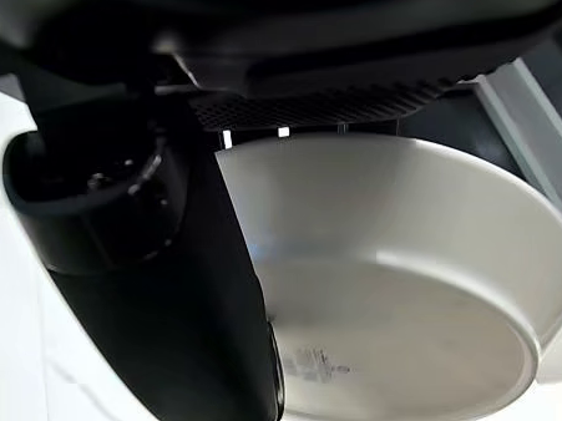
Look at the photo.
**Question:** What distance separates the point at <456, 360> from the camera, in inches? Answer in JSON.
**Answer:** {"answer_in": 5.2}

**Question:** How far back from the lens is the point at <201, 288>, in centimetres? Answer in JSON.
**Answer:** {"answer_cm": 6.0}

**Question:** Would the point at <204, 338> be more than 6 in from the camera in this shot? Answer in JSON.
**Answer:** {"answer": false}

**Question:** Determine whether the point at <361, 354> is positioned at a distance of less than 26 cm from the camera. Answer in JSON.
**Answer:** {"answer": true}

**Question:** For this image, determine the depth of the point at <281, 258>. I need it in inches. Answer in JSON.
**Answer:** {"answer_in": 4.2}

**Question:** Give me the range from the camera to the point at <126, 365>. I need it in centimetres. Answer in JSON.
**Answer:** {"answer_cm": 6.5}

